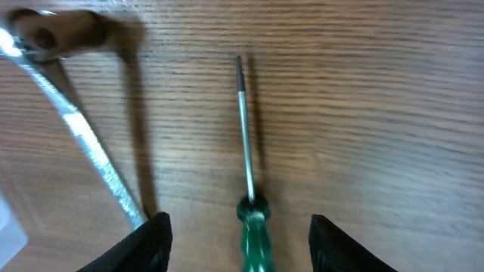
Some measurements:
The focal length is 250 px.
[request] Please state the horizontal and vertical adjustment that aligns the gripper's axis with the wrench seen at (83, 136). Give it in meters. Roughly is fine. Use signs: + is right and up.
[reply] -0.06, 0.03
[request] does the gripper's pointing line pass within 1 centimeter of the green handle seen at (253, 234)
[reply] nope
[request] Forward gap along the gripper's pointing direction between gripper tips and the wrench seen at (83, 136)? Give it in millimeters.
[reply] 18
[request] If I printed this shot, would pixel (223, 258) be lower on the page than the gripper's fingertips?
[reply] yep
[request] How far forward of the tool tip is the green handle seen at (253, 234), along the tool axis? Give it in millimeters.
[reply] 15
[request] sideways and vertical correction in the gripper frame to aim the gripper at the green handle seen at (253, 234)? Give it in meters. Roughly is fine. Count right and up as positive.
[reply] 0.01, -0.02
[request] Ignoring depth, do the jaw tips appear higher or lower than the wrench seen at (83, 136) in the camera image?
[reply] lower
